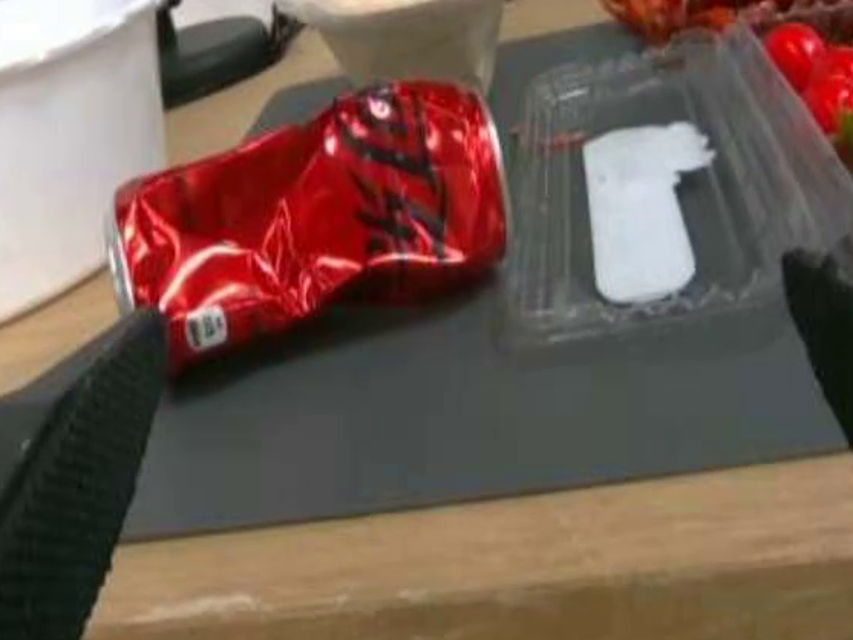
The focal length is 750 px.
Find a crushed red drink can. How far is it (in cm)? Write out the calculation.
Location: (316, 210)
Edge pixels: (116, 277), (499, 155)
Size in the image = √((499 - 116)² + (277 - 155)²) = 402 px
True size ≈ 13.3 cm
Distance = focal length × true size / size in the image = 750 × 13.3 / 402 = 24.8 cm
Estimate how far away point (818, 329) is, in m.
0.111
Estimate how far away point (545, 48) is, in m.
0.522
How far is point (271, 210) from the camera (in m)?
0.269
